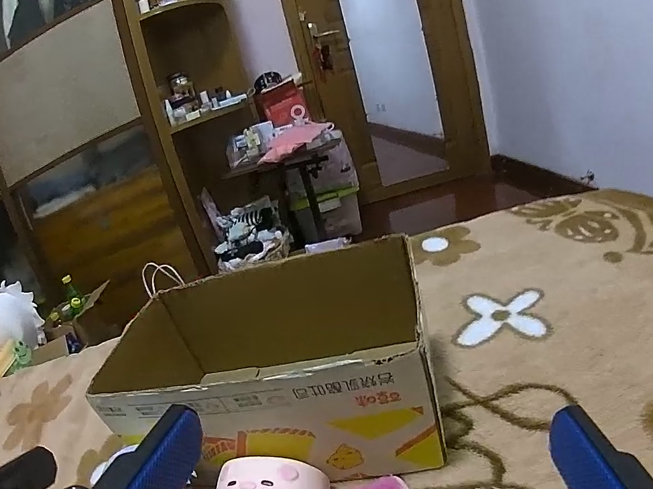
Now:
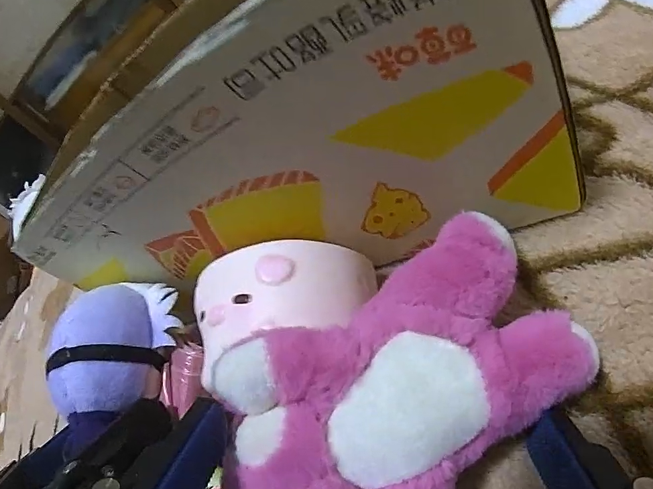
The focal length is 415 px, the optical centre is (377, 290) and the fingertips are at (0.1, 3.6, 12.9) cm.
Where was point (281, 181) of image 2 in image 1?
[296, 433]
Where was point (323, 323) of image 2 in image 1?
out of view
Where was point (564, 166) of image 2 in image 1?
[435, 446]
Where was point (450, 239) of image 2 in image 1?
[379, 486]
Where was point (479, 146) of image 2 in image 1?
[394, 436]
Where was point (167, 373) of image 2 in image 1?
out of view
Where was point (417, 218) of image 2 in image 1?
[356, 462]
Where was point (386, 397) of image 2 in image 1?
out of view
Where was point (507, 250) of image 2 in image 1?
out of view
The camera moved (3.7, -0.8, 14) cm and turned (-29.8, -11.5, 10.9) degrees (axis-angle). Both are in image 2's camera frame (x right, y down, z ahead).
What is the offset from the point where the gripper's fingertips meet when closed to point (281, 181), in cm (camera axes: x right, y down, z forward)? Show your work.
Same point in image 1: (296, 433)
Lens distortion: small
With the camera's turn undone = (296, 433) rotated by (29.8, 11.5, -10.9) degrees = (390, 215)
Parallax in x = 390 - 281 = 109 px
Pixels from centre = 390 - 377 = 13 px
Depth = (focal length * move right - pixels from centre * move ahead) / parallax = (415 * 3.7 - 13 * 14) / 109 = (1535.5 - 182) / 109 = 1353.5 / 109 = 12.4 cm
Right of the camera ~ -3.0 cm
Down from the camera ~ -3.4 cm
Offset = (right, down, depth) - fingertips = (-3.0, -3.4, 12.4) - (0.1, 3.6, 12.9) = (-3.1, -7.0, -0.5) cm
Is that point where the fingertips would close? no
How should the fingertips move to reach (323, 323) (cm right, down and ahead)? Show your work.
Same point in image 1: out of view, so can't triangulate
Depth by eye ~ 12.6 cm
Right of the camera = (x - centre x) * depth / focal length = (323 - 377) * 12.6 / 415 = -1.6 cm
Down from the camera = (y - centre y) * depth / focal length = (323 - 290) * 12.6 / 415 = 1.0 cm
Offset = (right, down, depth) - fingertips = (-1.6, 1.0, 12.6) - (0.1, 3.6, 12.9) = (-1.7, -2.6, -0.3) cm
Is that point where the fingertips would close? no
